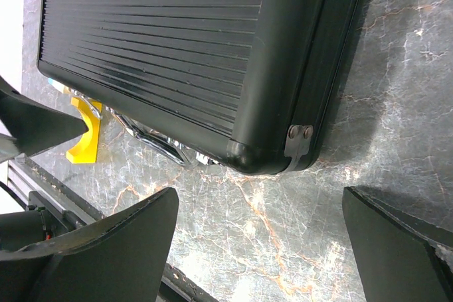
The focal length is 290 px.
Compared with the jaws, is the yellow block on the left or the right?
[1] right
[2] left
2
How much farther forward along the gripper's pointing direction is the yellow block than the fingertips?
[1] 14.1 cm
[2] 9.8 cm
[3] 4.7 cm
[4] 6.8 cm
1
